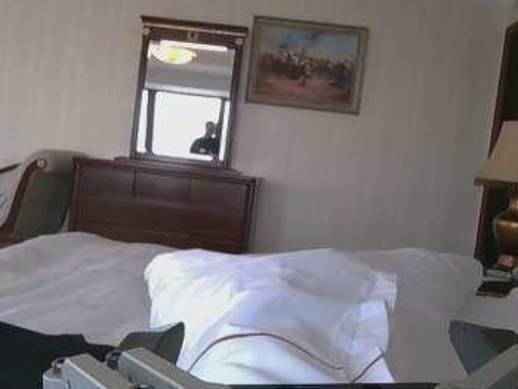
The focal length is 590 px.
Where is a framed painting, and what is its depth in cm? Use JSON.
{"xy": [305, 62], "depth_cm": 399.2}
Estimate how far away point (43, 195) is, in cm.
351.9
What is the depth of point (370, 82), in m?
4.000
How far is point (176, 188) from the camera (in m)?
3.595
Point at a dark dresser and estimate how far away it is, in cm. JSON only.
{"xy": [128, 200], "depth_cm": 360.9}
